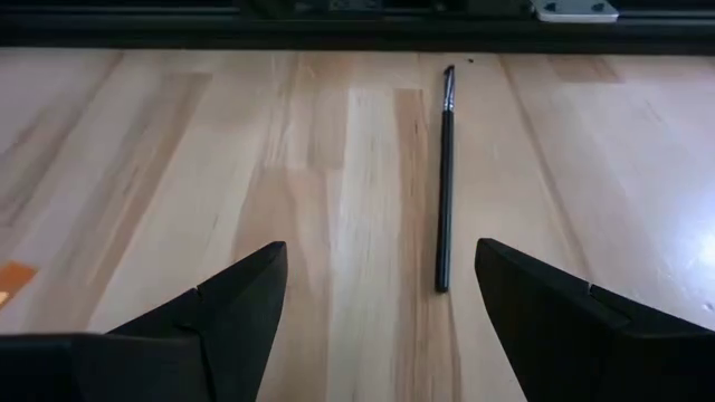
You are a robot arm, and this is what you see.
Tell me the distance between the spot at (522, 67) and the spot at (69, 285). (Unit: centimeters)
Straight line: 26.4 centimeters.

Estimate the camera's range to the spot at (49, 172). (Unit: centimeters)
Somewhere near 17.7 centimeters.

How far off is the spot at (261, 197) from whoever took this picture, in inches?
The camera is 6.5 inches from the spot at (261, 197).

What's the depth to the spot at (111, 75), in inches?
9.2 inches or so.

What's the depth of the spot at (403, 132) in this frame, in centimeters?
19.4 centimeters.

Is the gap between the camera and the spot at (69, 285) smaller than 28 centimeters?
yes

